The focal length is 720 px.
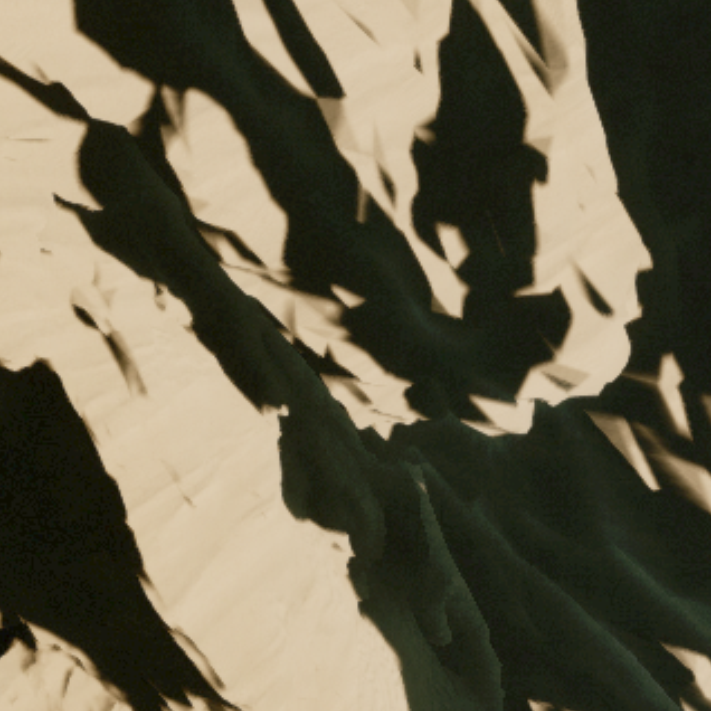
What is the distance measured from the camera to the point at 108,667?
48.1 ft

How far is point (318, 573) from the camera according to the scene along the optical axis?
17126 millimetres

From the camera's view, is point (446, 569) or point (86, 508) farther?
point (446, 569)

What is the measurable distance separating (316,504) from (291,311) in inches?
279

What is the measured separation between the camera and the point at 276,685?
1391cm

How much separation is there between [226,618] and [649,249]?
35.4 feet

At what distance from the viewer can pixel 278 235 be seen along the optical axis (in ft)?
40.3

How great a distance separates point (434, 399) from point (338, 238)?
496 cm

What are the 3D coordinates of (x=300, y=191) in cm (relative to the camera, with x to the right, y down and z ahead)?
(-102, -284, 1227)

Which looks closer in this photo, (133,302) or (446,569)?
(133,302)

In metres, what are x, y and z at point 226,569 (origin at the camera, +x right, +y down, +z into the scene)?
(-2.58, 4.13, 13.73)

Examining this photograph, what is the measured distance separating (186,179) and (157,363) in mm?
3521

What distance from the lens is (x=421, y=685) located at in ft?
73.7

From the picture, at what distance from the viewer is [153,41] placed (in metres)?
10.6

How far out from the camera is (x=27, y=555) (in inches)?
557

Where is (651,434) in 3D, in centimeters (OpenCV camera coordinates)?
(585, 160, 1584)

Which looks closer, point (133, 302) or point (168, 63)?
point (168, 63)

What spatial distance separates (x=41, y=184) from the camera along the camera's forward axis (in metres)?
10.4

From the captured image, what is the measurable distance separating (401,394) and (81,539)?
7.15m

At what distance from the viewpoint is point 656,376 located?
15820 millimetres

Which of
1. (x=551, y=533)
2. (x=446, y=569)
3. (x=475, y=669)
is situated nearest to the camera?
(x=551, y=533)

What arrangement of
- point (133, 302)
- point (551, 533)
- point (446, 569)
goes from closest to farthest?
point (133, 302) < point (551, 533) < point (446, 569)

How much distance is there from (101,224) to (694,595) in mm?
14350
